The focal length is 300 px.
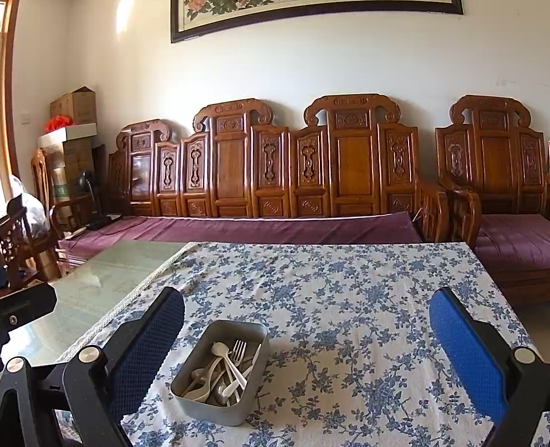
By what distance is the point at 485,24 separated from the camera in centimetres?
113.2

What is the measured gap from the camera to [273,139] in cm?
166.8

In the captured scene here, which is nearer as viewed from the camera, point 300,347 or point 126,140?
point 300,347

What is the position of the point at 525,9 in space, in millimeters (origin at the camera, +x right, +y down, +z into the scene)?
(1465, -1277, 986)

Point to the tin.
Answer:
(215, 404)

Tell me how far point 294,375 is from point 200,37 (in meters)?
1.924

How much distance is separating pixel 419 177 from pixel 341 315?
3.362ft

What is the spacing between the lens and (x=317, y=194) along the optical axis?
5.339 feet

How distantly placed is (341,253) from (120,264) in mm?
777

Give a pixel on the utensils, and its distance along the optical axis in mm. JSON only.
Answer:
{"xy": [227, 369], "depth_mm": 495}

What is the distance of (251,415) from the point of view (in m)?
0.416

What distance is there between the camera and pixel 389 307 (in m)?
0.636

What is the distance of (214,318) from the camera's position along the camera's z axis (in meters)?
0.681

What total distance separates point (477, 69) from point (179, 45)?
186.0 cm

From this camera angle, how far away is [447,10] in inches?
46.10

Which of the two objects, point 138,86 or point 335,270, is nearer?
point 335,270

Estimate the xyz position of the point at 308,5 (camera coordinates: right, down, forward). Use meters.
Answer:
(0.158, -1.233, 1.397)

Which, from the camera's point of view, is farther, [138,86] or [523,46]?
[138,86]

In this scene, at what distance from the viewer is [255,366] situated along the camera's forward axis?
1.525 feet
